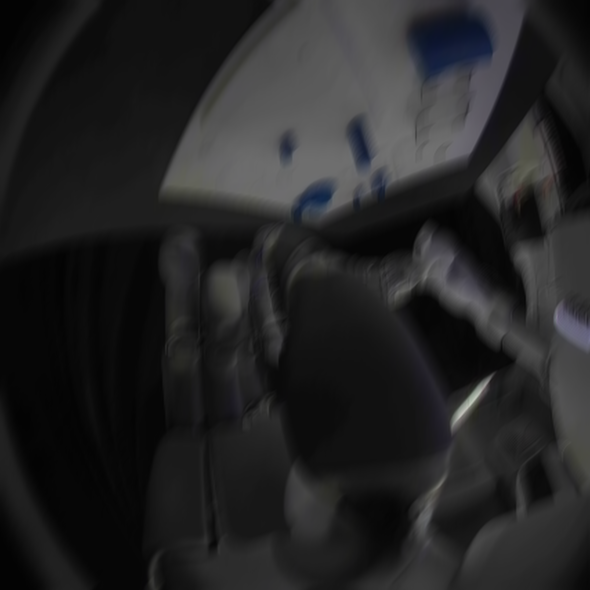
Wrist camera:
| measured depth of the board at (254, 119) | 117 mm. |
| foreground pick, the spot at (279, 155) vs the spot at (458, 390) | The spot at (279, 155). |
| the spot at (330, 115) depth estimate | 131 mm. |
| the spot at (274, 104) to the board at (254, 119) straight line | 18 mm. |
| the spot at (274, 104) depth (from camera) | 109 mm. |
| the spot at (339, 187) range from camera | 305 mm. |
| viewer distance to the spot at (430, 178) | 332 mm. |
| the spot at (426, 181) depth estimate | 346 mm. |
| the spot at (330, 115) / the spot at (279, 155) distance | 61 mm. |
